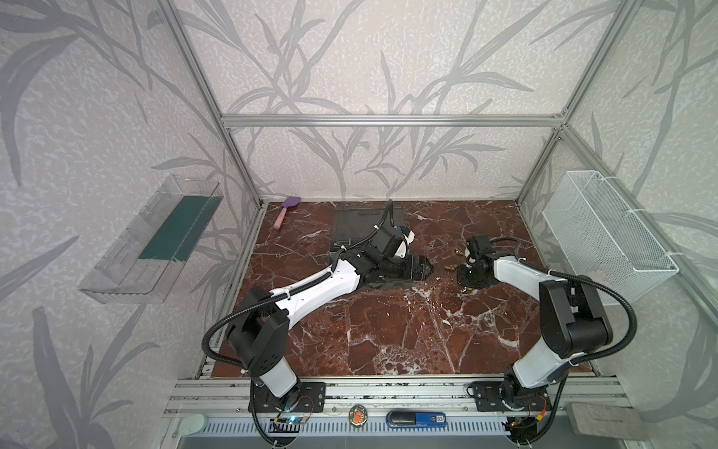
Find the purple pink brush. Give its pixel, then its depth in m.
(291, 201), 1.249 m
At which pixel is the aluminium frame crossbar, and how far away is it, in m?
(230, 121), 0.962 m
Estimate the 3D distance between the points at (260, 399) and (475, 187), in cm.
111.8
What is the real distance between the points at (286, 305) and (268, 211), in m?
0.837
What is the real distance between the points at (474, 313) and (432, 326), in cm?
15.3
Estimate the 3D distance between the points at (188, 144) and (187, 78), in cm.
19.6
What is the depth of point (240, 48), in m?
0.806
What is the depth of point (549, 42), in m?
0.805
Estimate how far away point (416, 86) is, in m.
0.903
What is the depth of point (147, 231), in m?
0.685
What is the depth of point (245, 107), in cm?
94.6
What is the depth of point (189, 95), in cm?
83.9
